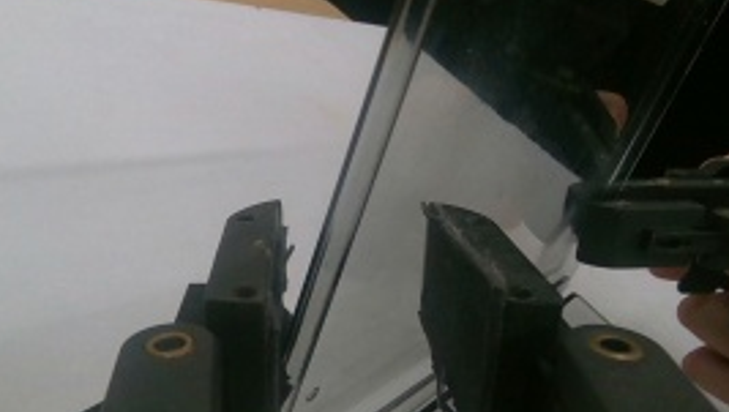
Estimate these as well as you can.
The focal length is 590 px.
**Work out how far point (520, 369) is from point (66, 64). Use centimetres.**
26.5 cm

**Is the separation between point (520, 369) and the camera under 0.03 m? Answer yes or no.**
No

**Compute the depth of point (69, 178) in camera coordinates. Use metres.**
0.211 m

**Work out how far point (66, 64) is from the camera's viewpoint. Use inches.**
10.6 in

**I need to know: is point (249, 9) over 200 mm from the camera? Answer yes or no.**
Yes

